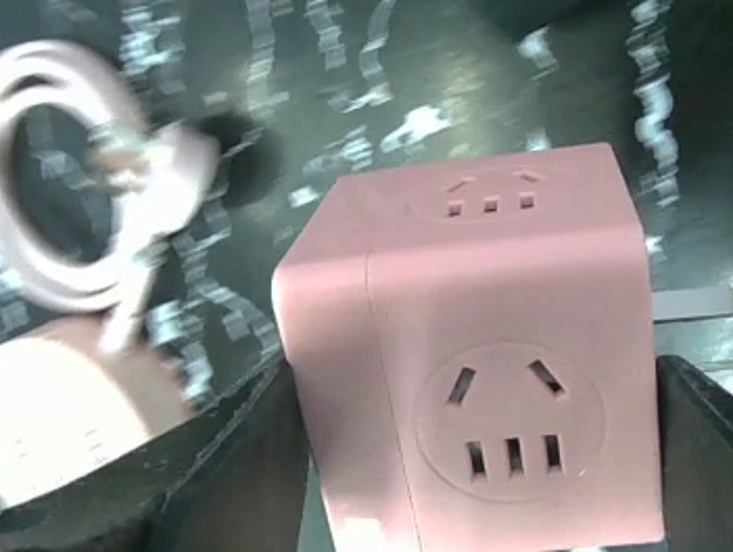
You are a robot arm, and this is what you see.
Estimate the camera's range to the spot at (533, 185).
About 144 mm.
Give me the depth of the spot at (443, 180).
About 158 mm.
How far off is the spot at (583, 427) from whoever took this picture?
About 126 mm.
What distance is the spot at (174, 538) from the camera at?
About 83 mm.
